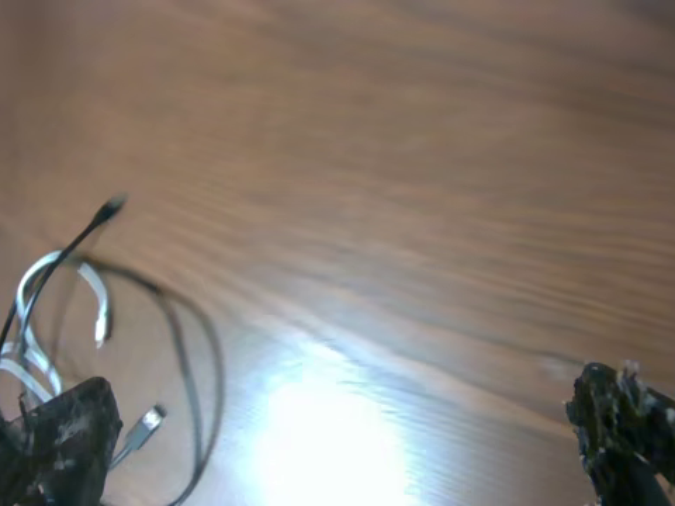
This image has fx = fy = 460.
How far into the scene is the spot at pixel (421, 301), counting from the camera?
around 0.297 m
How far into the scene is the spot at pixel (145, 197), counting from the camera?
around 0.360 m
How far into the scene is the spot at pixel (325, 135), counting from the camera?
around 0.311 m
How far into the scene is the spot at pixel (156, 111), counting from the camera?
around 0.352 m
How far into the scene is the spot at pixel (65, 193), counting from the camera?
around 0.385 m
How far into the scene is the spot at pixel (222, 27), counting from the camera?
around 0.331 m
